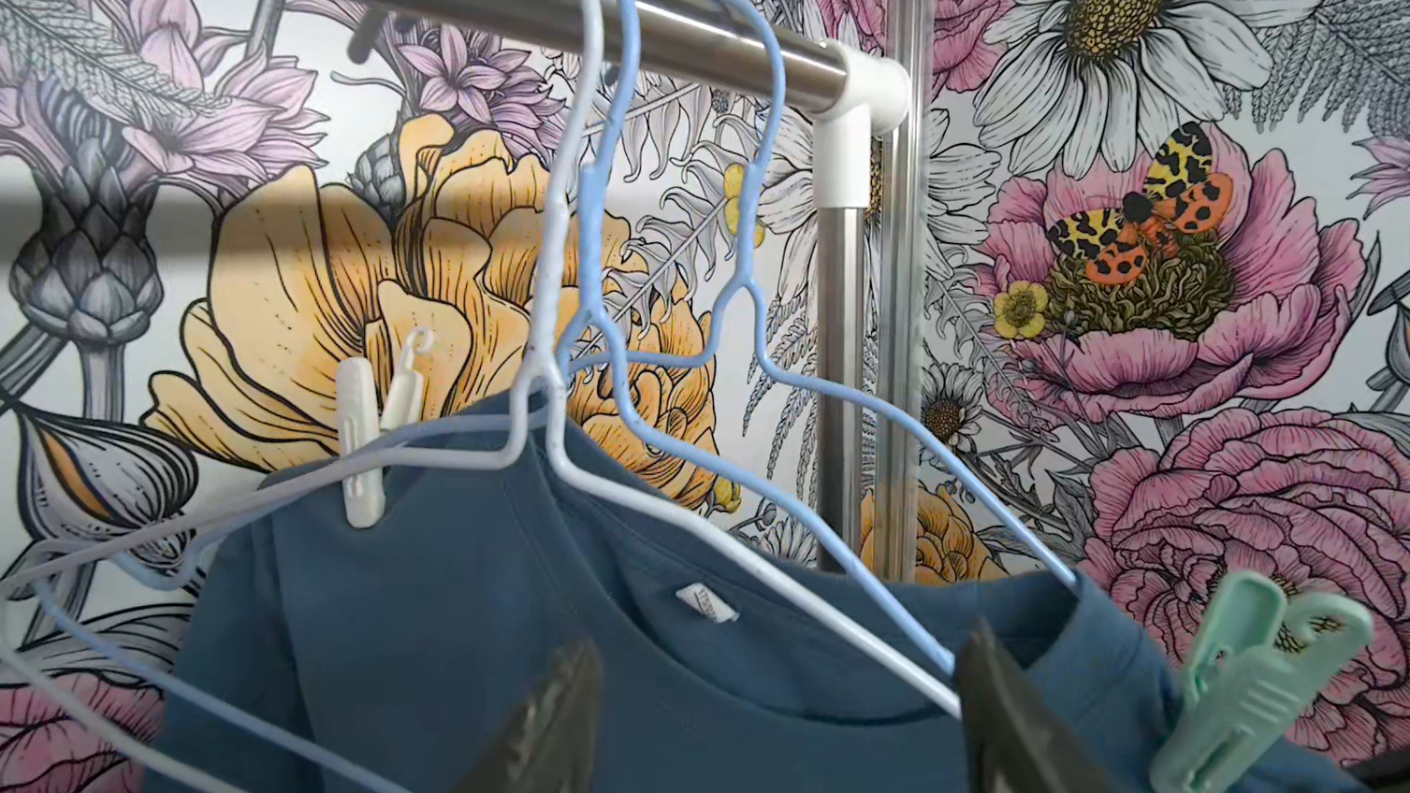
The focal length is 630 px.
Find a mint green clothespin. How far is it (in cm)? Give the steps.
Location: (1250, 686)
Endpoints: (1151, 766), (1311, 592)
Size in the image = sqrt((1311 - 1151)^2 + (766 - 592)^2) = 236 px
Actual size ≈ 5.4 cm
Depth = focal length * actual size / size in the image = 630 * 5.4 / 236 = 14.4 cm
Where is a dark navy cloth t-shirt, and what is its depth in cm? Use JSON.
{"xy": [820, 726], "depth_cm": 19.1}
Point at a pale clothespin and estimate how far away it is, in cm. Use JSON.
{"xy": [408, 382], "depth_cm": 33.2}
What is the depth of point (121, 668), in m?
0.26
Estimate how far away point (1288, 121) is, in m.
0.53
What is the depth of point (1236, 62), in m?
0.54
